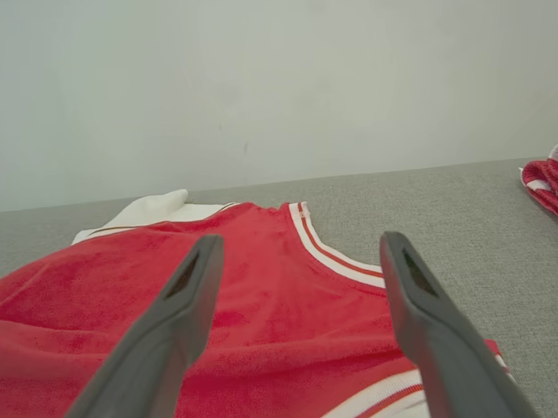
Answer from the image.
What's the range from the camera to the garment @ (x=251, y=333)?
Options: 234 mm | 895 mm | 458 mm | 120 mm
234 mm
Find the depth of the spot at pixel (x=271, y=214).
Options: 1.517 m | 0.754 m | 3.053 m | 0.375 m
0.375 m
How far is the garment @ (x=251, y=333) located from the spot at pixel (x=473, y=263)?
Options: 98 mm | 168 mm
168 mm
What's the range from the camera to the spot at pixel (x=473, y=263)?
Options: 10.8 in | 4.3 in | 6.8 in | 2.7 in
10.8 in
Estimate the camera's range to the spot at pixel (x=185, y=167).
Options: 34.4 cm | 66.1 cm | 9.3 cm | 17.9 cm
66.1 cm
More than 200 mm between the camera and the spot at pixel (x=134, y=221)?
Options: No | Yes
Yes
